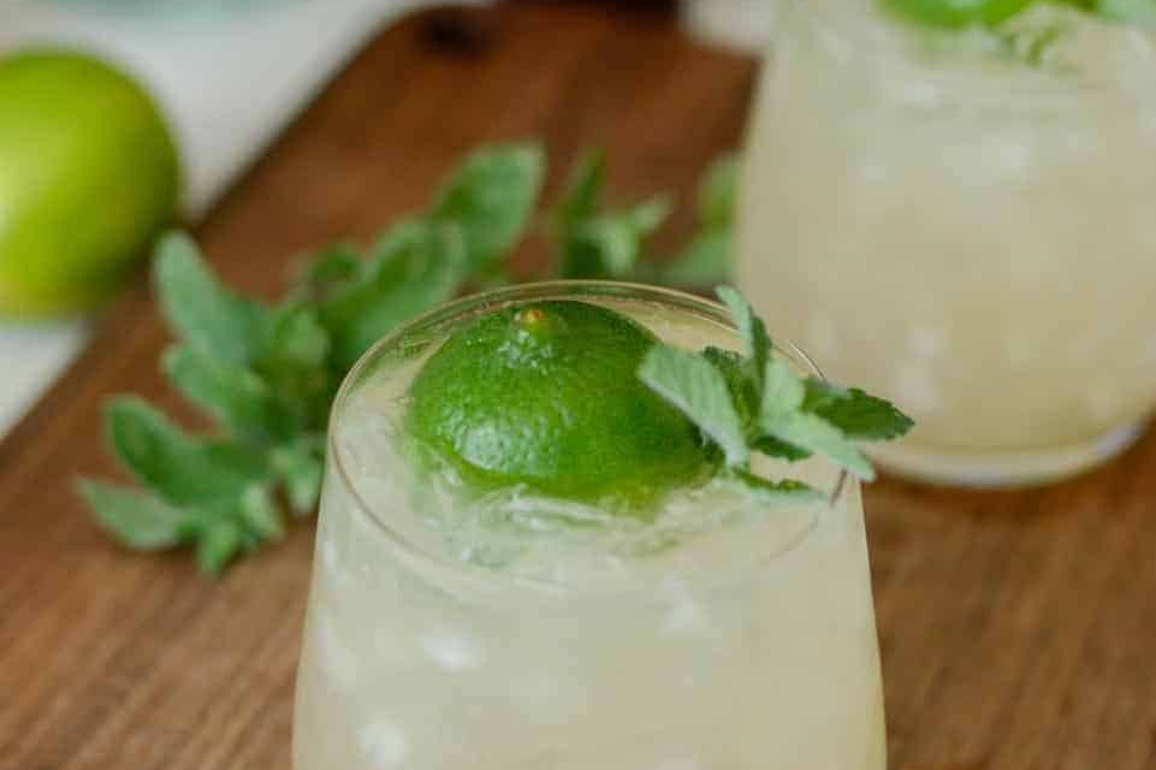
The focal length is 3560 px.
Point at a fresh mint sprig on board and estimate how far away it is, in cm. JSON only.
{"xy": [332, 332], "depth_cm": 67.5}
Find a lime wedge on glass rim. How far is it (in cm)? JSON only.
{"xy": [556, 409], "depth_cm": 52.0}
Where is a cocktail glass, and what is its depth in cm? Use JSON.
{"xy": [584, 716], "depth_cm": 51.6}
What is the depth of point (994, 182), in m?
0.642
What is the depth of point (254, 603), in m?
0.653
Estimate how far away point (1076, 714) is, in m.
0.635
